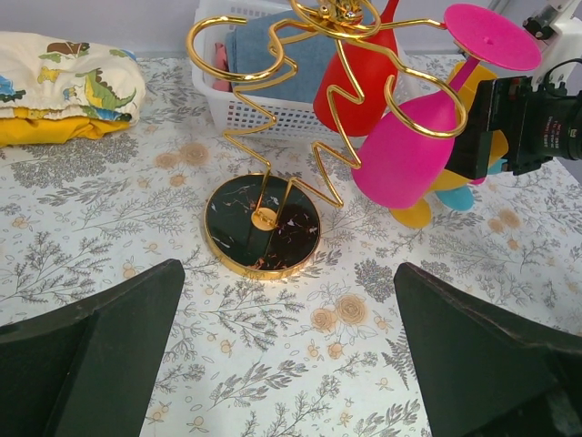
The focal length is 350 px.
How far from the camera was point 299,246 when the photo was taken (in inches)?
17.94

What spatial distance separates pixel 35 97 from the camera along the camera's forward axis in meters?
0.451

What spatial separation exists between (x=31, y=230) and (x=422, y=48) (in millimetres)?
894

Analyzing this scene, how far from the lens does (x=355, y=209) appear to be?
0.537 meters

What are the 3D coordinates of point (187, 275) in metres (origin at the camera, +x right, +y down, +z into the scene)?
(-0.126, 0.062, 0.422)

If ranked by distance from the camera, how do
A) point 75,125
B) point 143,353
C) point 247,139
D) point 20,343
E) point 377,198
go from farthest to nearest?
point 247,139, point 75,125, point 377,198, point 143,353, point 20,343

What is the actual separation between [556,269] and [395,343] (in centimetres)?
33.7

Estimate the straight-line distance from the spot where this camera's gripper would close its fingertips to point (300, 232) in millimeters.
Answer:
319

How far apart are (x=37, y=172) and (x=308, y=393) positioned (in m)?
0.431

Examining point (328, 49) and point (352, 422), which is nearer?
point (352, 422)

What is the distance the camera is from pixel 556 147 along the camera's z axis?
1.097 ft

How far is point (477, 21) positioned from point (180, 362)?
1.327ft

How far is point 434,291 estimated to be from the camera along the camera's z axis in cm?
11.0

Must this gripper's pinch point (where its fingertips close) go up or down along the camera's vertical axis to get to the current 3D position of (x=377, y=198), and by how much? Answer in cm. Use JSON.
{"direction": "up", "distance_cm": 4.3}

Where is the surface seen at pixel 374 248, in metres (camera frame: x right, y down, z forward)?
(0.115, 0.037, 0.505)

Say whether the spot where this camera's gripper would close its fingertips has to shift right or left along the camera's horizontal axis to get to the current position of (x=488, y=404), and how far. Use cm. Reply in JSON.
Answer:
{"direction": "right", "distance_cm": 4.8}

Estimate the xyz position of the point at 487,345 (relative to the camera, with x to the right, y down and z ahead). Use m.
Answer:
(0.044, 0.028, 0.079)

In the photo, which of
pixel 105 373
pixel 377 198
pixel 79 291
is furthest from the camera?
pixel 79 291

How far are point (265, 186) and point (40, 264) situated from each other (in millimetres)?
277

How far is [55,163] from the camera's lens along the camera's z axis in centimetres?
46.1

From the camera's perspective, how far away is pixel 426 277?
0.396ft

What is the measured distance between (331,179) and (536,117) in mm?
282

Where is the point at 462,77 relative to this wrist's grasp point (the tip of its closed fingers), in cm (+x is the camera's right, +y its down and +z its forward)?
(13.5, -13.1, 12.3)

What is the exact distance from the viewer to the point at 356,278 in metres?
0.473

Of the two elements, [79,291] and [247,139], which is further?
[247,139]

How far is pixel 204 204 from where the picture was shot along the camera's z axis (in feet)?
1.576

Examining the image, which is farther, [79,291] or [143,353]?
[79,291]
